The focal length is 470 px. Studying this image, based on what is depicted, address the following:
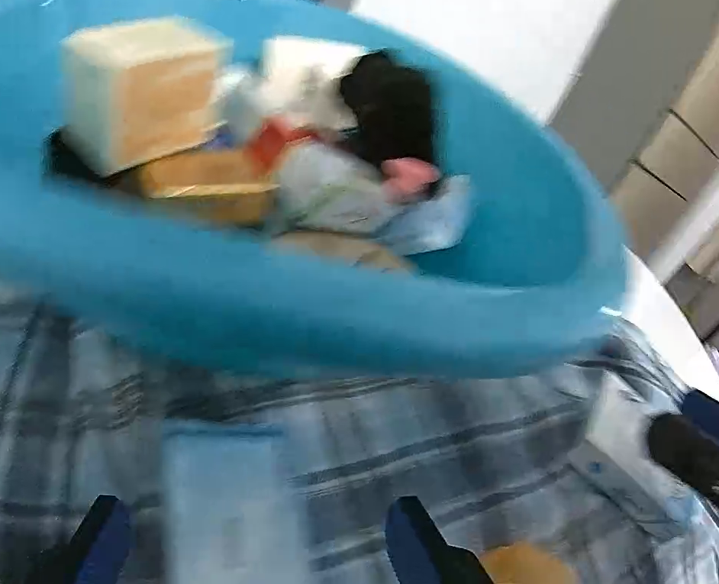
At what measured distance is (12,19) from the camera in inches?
6.61

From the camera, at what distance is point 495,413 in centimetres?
20.6

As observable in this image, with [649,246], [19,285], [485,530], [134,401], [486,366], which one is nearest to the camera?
[19,285]

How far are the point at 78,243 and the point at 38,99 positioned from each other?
0.205m

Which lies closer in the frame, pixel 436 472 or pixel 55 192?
pixel 55 192

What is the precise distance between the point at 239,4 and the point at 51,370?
28.4 cm

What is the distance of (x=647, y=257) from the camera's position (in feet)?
6.011

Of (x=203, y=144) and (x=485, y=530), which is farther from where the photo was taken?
(x=203, y=144)

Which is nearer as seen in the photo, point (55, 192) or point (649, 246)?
point (55, 192)

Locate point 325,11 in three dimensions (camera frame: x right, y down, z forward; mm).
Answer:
(-13, -215, 311)

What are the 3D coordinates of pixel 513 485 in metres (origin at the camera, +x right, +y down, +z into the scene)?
(0.071, 0.080, 0.187)

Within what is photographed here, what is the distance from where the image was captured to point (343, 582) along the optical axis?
136 millimetres

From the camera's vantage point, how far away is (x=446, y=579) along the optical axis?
0.254 feet

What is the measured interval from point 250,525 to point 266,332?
0.082 metres

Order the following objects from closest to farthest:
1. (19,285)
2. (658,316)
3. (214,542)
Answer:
(19,285) → (214,542) → (658,316)

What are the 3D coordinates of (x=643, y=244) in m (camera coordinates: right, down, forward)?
(1.228, -0.257, 1.750)

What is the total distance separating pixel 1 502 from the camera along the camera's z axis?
4.05 inches

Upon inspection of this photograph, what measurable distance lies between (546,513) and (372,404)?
0.098m

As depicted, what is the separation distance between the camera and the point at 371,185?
210 mm

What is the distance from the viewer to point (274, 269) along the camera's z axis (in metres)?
0.077

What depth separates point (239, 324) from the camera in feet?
0.235

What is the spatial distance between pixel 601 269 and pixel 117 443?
6.77 inches

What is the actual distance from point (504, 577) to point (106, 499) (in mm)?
139
